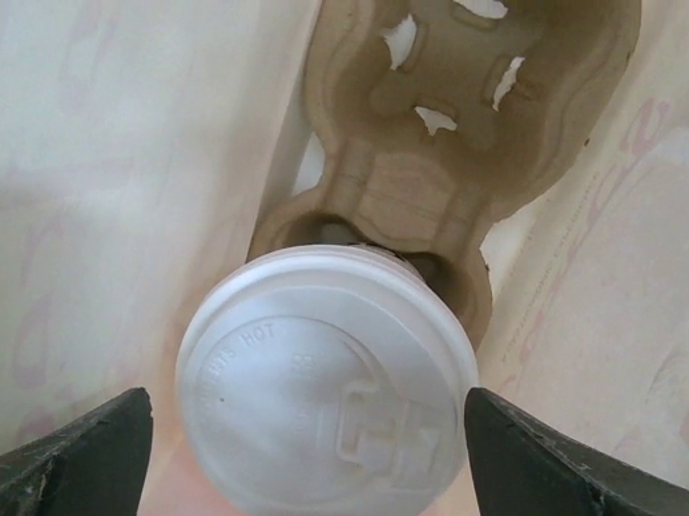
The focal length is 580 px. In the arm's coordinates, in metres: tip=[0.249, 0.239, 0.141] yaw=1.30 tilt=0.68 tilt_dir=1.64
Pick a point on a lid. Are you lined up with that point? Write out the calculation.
Lid: pixel (325, 379)
Where the gripper would land if lowered straight down: (308, 402)
Gap right in the image ≈ 0.004 m
Gap up in the image ≈ 0.007 m
Image right, in the arm's axes = (cos(yaw), sin(yaw)) = (cos(1.30), sin(1.30)) = (0.267, 0.964)
Image up, in the arm's axes = (-sin(yaw), cos(yaw)) = (-0.964, 0.267)
Move = gap right × image right + gap up × image up = 0.004 × (0.267, 0.964) + 0.007 × (-0.964, 0.267) = (-0.006, 0.006) m
Goal = tip + move = (0.249, 0.239) + (-0.006, 0.006) = (0.243, 0.245) m
Length of the move = √((-0.006)² + 0.006²) = 0.008 m
Lined up (within 0.02 m)? 0.008 < 0.02, so yes
